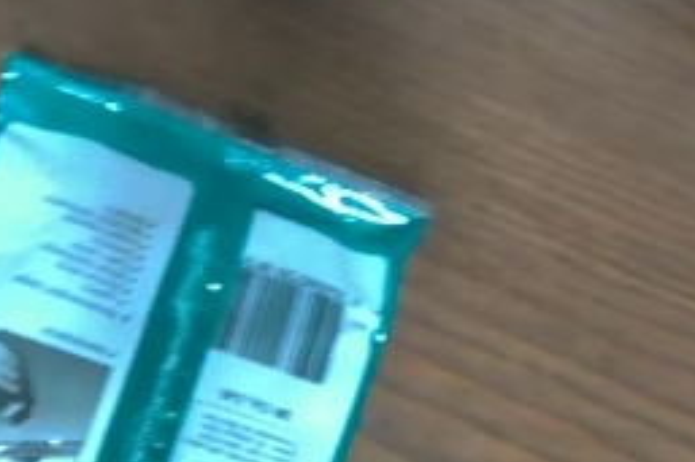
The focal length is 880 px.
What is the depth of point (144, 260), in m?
0.260
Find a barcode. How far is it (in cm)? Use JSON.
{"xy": [285, 314], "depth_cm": 26.9}
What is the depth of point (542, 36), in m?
0.325
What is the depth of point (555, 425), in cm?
30.7
